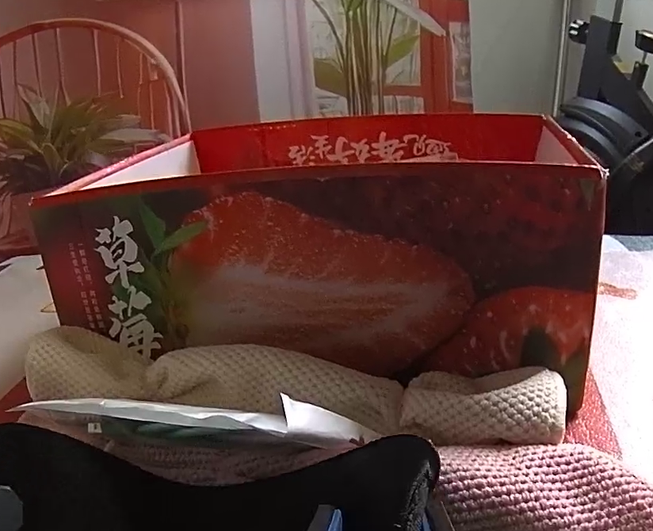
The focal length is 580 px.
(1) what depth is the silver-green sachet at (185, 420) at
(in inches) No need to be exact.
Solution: 8
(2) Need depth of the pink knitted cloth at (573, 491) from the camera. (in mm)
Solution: 189
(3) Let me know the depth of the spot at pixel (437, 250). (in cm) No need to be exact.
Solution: 27
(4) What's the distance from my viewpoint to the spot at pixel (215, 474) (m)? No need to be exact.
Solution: 0.22
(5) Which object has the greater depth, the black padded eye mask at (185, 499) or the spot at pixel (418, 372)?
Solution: spot at pixel (418, 372)
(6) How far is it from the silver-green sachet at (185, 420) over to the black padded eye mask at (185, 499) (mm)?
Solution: 43
